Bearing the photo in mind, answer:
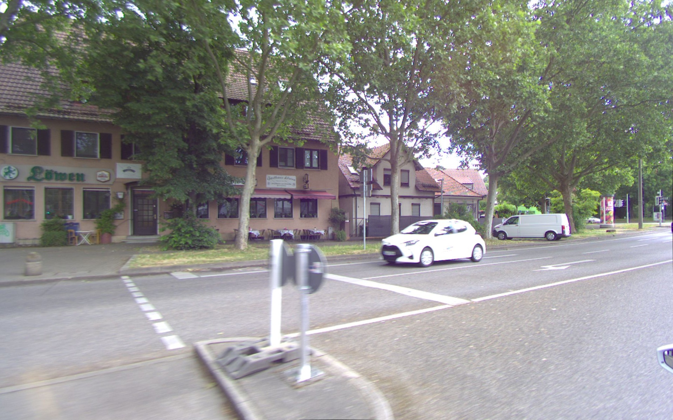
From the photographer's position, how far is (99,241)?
18.4 m

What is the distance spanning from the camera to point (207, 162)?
16.7 m

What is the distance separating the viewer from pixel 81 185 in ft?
60.5

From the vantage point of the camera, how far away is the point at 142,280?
28.0ft

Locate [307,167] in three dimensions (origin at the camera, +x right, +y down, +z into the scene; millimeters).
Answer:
(-2131, -2966, 23545)

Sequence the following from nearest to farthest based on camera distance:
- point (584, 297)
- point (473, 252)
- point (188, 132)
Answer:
1. point (584, 297)
2. point (473, 252)
3. point (188, 132)

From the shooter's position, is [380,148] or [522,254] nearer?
[522,254]

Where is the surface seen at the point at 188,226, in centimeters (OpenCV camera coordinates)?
(-710, 63, 1628)

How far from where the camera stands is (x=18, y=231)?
17.4 m

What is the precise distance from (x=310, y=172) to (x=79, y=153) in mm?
13021

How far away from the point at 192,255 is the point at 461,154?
3078cm

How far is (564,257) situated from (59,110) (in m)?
24.6

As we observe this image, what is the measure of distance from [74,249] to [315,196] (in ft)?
40.2

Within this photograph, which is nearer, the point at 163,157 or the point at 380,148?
the point at 163,157

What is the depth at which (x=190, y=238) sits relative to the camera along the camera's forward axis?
1582 centimetres

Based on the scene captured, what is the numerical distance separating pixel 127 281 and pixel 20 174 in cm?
1453

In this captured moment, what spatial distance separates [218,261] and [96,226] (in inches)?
470

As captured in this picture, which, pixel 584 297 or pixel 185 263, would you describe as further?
pixel 185 263

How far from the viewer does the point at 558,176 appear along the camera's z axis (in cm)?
3248

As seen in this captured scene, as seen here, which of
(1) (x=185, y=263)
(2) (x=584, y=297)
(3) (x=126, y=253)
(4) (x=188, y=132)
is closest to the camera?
(2) (x=584, y=297)

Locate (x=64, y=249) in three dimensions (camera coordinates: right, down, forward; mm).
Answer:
(-11822, 1547, 14859)

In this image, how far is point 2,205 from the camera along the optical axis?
1731 cm

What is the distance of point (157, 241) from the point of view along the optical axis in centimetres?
1872
